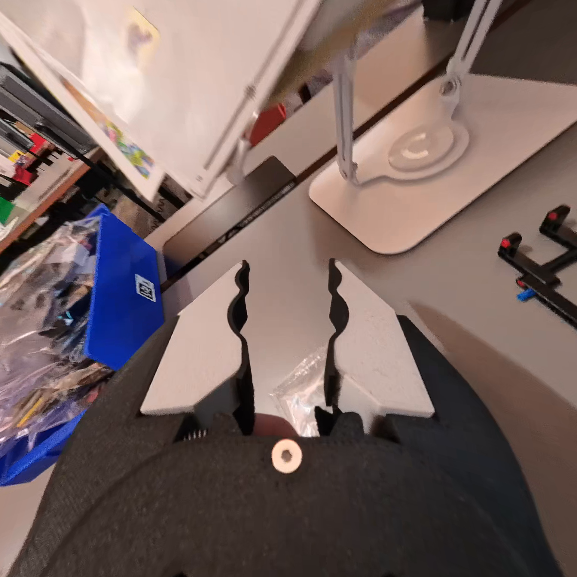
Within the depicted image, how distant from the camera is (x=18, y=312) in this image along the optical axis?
0.715 feet

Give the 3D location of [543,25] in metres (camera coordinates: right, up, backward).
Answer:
(0.282, 0.291, -0.268)

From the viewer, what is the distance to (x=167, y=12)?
11.3 cm

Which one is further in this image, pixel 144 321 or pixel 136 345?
pixel 144 321

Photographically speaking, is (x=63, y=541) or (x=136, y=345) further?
(x=136, y=345)

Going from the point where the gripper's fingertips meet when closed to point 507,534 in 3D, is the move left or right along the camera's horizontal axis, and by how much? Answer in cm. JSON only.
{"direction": "right", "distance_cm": 3.8}

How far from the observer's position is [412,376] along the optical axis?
0.228 feet

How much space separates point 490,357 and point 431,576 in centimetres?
17.2

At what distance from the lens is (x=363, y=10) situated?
12.1 cm

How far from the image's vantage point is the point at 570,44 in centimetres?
24.1

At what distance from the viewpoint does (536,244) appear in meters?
0.180

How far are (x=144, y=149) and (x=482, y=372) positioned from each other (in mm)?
254

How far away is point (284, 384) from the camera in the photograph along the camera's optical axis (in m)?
0.220

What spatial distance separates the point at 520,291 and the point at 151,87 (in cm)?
26.4

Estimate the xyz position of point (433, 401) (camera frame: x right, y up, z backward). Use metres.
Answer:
(0.038, -0.030, -0.063)

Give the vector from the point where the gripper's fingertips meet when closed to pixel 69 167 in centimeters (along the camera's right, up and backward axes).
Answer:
(-119.6, 64.7, -117.0)

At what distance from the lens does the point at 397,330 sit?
85 millimetres

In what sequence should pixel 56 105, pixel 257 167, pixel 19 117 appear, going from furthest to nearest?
pixel 19 117
pixel 56 105
pixel 257 167

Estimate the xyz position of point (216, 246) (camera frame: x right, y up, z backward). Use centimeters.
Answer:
(-11.2, 6.4, -37.4)

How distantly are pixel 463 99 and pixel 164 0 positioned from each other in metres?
0.306

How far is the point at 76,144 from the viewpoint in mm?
1069

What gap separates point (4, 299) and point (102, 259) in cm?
9.0

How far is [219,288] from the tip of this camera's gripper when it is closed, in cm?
5.6

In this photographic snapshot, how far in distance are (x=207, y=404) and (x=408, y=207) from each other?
0.251 metres

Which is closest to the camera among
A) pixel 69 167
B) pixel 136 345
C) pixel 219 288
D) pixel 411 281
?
pixel 219 288

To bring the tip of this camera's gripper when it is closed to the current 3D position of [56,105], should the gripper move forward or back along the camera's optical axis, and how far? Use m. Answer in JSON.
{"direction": "forward", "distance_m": 0.767}

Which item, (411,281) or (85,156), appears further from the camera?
(85,156)
